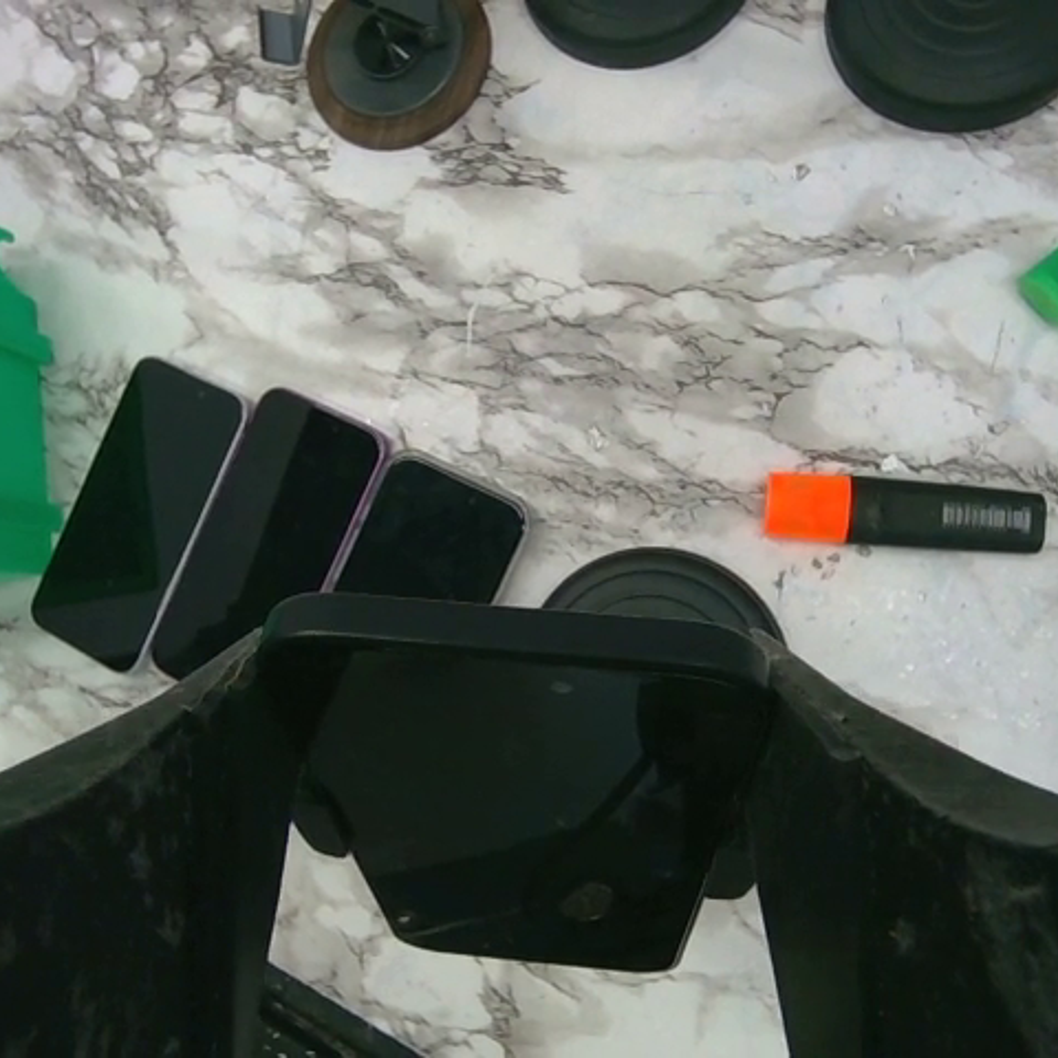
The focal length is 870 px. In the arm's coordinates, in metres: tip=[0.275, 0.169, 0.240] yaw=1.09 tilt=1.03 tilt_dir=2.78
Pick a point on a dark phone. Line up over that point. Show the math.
Dark phone: at (439, 538)
Where the gripper would land: (517, 648)
Offset right in the image ~ -0.090 m
Offset up in the image ~ 0.053 m
Image right, in the arm's axes = (cos(yaw), sin(yaw)) = (cos(1.09), sin(1.09)) = (0.462, 0.887)
Image up, in the arm's axes = (-sin(yaw), cos(yaw)) = (-0.887, 0.462)
Move = offset right * image right + offset up * image up = -0.090 * (0.462, 0.887) + 0.053 * (-0.887, 0.462) = (-0.089, -0.055) m
New position = tip + move = (0.275, 0.169) + (-0.089, -0.055) = (0.186, 0.114) m
Length of the move = sqrt((-0.089)**2 + (-0.055)**2) = 0.105 m
Lined up before moving (within 0.02 m)? 0.105 >= 0.02, so no
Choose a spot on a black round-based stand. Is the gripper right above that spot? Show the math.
Black round-based stand: at (933, 65)
Where the gripper would land: (517, 648)
Offset right in the image ~ 0.127 m
Offset up in the image ~ 0.237 m
Image right, in the arm's axes = (cos(yaw), sin(yaw)) = (cos(1.09), sin(1.09)) = (0.462, 0.887)
Image up, in the arm's axes = (-sin(yaw), cos(yaw)) = (-0.887, 0.462)
Move = offset right * image right + offset up * image up = 0.127 * (0.462, 0.887) + 0.237 * (-0.887, 0.462) = (-0.152, 0.222) m
New position = tip + move = (0.275, 0.169) + (-0.152, 0.222) = (0.123, 0.391) m
Length of the move = sqrt((-0.152)**2 + 0.222**2) = 0.269 m
Lined up (within 0.02 m)? 0.269 >= 0.02, so no
